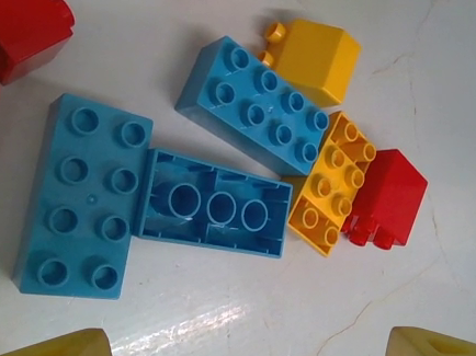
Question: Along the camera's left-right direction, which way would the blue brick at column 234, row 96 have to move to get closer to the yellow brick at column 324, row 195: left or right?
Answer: right

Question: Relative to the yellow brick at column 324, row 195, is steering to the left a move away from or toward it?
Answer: away from

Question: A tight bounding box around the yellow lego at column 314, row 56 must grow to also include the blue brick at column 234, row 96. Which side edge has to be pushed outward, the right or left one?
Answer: left

